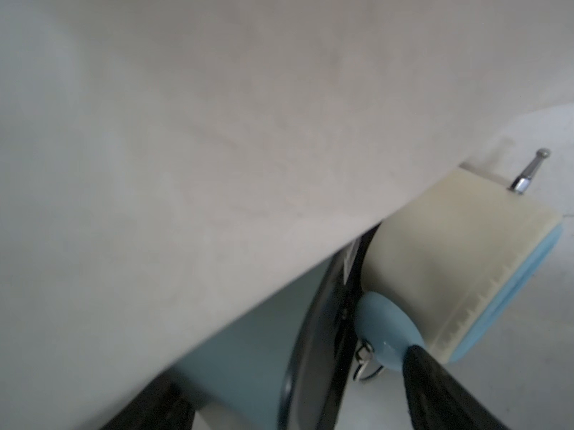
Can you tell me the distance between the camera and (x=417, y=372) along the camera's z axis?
0.260ft

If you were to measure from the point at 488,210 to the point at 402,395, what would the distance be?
4.06 inches

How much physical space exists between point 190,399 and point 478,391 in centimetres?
14.1

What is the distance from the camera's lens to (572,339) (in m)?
0.12

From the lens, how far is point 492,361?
125mm

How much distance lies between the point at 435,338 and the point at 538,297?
0.09 m

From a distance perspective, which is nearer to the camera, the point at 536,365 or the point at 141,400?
the point at 141,400

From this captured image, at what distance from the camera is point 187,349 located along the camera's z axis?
3.31 inches

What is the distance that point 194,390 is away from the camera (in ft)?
0.26

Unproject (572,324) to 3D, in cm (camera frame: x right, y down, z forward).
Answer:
(15.0, 5.4, 11.8)

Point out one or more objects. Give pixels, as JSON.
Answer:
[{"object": "alarm clock", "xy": [449, 267]}]

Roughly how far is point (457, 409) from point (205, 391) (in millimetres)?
73

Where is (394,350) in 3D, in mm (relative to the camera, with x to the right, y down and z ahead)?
(43, 51, 94)

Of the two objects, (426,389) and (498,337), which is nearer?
(426,389)

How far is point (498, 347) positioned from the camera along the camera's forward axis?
0.13m

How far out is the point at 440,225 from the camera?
0.10m

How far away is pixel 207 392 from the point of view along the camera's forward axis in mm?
79

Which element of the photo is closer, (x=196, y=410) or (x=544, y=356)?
(x=196, y=410)
